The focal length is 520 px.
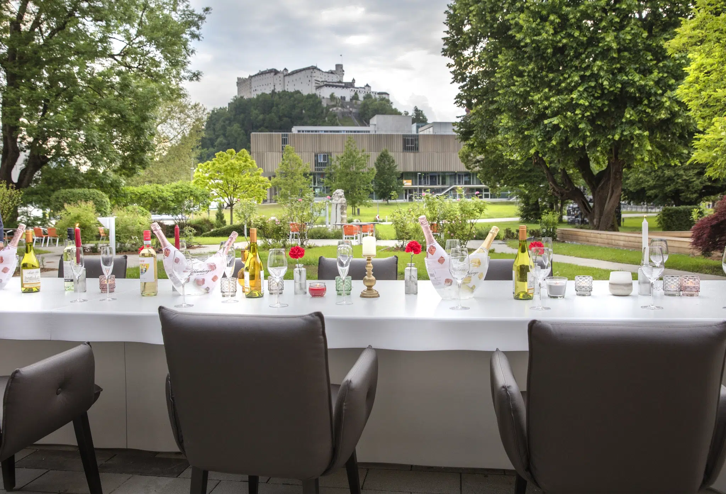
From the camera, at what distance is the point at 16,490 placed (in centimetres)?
175

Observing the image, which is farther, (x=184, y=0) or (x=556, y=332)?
(x=184, y=0)

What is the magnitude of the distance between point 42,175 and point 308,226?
5501 millimetres

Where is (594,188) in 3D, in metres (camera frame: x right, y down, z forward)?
(4.98, -1.26, 11.26)

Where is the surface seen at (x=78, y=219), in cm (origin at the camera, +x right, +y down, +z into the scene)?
(-462, -44, 849)

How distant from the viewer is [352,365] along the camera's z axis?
5.90 feet

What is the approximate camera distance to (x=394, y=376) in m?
1.82

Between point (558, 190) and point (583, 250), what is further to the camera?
point (558, 190)

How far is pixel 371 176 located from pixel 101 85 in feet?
25.2

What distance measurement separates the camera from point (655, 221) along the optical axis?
50.3ft

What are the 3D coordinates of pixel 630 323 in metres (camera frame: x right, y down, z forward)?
(0.71, 0.20, 1.39)

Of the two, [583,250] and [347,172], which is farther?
[347,172]

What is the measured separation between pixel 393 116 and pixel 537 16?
8.89m

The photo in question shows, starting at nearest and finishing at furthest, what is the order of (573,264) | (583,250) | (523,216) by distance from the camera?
(573,264) < (583,250) < (523,216)

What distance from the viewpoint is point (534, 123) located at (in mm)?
9305

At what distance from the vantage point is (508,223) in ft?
47.4

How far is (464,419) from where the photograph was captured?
71.1 inches

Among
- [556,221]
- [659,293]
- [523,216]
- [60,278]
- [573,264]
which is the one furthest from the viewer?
[523,216]

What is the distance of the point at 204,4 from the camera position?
1130 cm

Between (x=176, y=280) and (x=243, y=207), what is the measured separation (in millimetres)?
8265

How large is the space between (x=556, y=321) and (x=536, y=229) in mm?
11392

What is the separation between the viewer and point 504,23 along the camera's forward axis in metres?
10.0

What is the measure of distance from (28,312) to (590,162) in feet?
43.2
